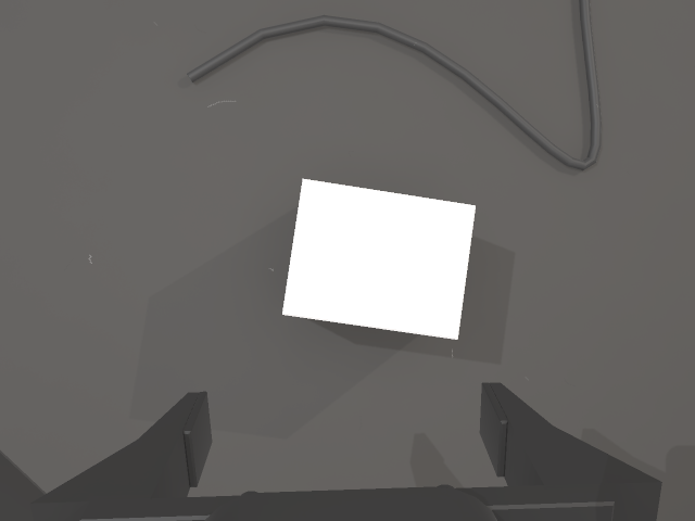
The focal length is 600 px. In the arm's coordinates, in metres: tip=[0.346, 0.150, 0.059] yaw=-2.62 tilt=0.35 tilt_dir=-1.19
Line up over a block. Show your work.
Block: pixel (379, 259)
Where the gripper would land: (327, 351)
Offset right in the image ≈ 0.020 m
Offset up in the image ≈ 0.043 m
Image right, in the arm's axes = (cos(yaw), sin(yaw)) = (cos(-2.62), sin(-2.62)) = (-0.867, -0.498)
Image up, in the arm's axes = (-sin(yaw), cos(yaw)) = (0.498, -0.867)
Move = offset right * image right + offset up * image up = 0.020 * (-0.867, -0.498) + 0.043 * (0.498, -0.867) = (0.004, -0.047) m
New position = tip + move = (0.346, 0.150) + (0.004, -0.047) = (0.350, 0.103) m
Length of the move = sqrt(0.004^2 + (-0.047)^2) = 0.047 m
Lined up before the move (within 0.02 m)? 0.047 >= 0.02, so no
